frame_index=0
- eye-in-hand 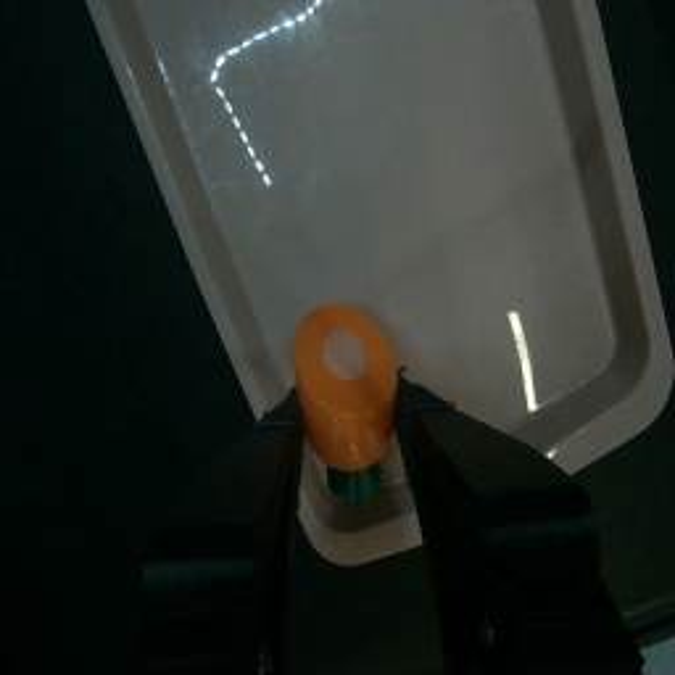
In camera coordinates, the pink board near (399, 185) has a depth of 18.5 centimetres.
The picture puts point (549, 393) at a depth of 20.0 centimetres.
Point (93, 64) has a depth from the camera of 18.4 centimetres.
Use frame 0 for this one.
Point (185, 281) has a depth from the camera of 19.8 centimetres.
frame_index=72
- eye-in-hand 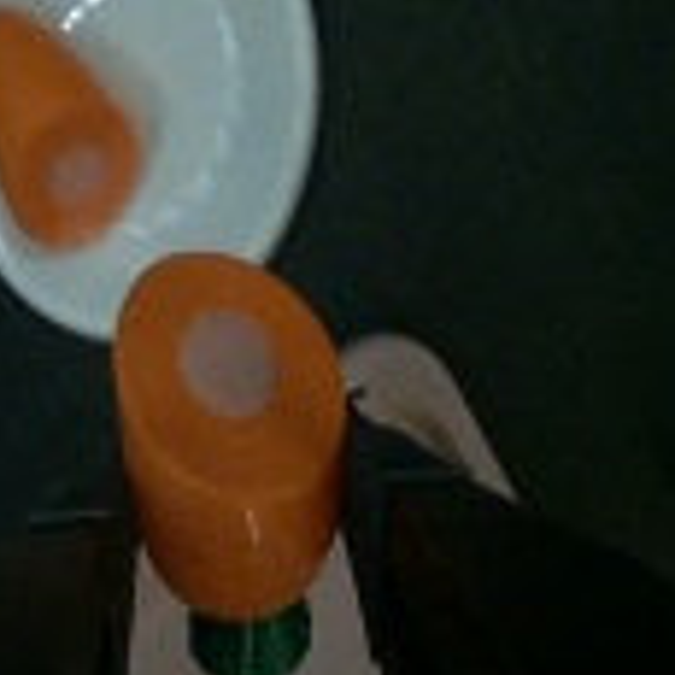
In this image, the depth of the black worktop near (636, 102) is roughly 26.9 centimetres.
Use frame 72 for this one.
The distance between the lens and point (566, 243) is 27.4 centimetres.
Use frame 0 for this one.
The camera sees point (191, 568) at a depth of 7.0 centimetres.
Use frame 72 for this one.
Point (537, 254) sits 27.5 centimetres from the camera.
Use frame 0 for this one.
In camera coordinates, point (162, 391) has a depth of 21.0 centimetres.
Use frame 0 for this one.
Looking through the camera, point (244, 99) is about 18.3 centimetres away.
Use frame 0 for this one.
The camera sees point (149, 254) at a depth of 19.7 centimetres.
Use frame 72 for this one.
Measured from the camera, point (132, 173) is 26.5 centimetres away.
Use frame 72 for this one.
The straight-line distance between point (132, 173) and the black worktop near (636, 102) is 14.4 centimetres.
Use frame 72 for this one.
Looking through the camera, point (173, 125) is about 26.7 centimetres away.
